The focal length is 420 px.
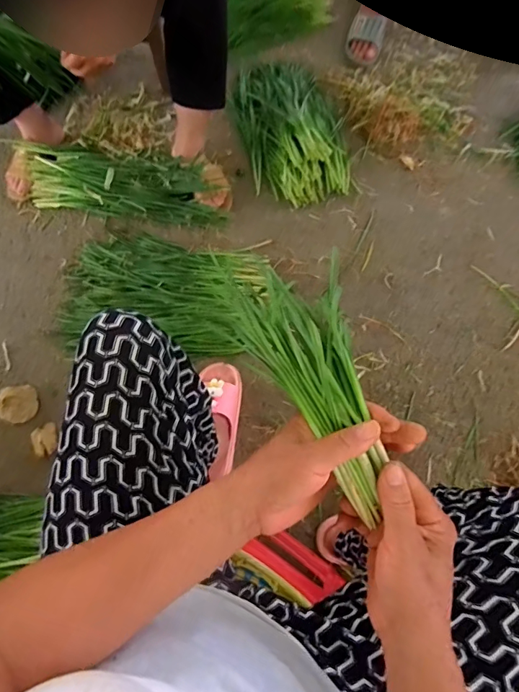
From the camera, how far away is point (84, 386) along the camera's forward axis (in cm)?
42.6

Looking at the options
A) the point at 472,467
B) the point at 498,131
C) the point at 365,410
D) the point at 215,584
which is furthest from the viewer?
the point at 498,131

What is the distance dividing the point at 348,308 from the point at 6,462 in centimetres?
76.1

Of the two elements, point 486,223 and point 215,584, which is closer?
point 215,584

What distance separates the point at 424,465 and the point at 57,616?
2.268ft

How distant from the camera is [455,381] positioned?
0.857m

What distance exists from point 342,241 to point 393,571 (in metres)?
0.812

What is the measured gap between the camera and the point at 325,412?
31.8 cm

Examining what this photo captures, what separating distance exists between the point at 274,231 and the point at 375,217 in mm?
242

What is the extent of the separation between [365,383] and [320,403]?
56.8 centimetres

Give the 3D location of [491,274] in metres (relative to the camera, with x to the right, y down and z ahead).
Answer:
(0.522, -0.159, 0.944)

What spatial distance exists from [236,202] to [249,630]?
2.994ft

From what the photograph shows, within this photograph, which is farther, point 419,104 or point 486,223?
point 419,104

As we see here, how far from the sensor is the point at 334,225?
39.46 inches

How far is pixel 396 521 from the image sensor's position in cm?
28.9

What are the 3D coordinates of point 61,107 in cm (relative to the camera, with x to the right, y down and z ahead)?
(-54.8, -66.0, 116.4)

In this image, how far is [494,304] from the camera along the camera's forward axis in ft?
3.009

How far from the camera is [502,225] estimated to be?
0.995 metres

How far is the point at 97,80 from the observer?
1206mm

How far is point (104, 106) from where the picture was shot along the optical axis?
3.844 feet

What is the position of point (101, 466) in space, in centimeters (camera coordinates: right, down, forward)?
(-14.9, 11.4, 39.8)

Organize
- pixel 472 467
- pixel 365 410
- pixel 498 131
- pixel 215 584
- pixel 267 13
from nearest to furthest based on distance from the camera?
1. pixel 365 410
2. pixel 215 584
3. pixel 472 467
4. pixel 498 131
5. pixel 267 13

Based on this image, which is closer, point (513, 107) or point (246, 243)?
point (246, 243)
